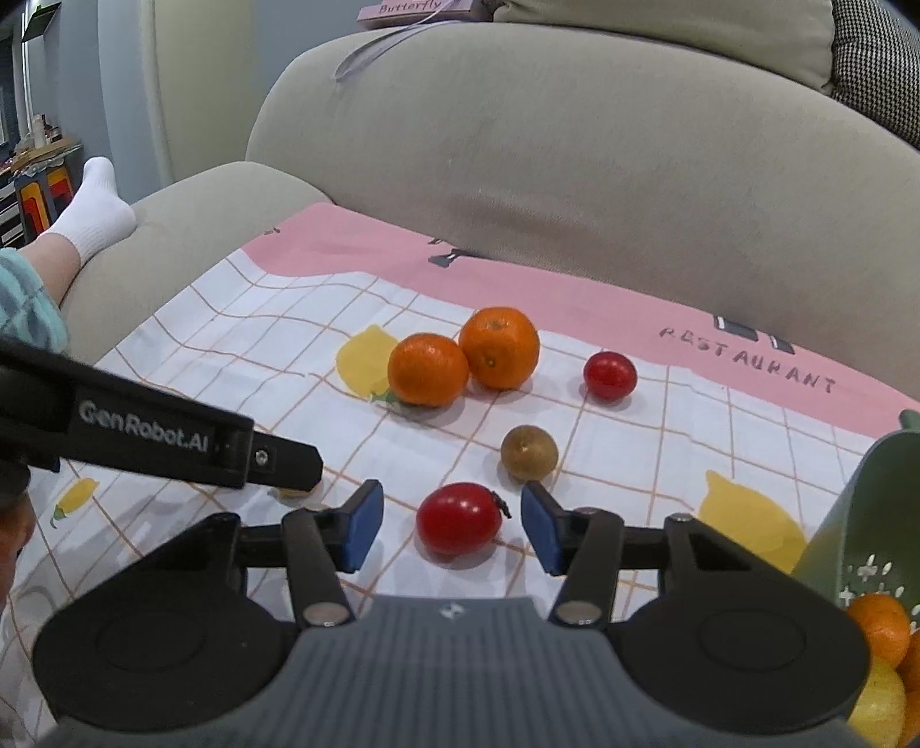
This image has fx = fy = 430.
| the red fruit at (458, 521)_width | 1.4 in |
| the red fruit at (458, 521) distance to camera | 6.4 in |
| closer: the red tomato at (611, 377) or the yellow fruit at (362, 359) | The red tomato |
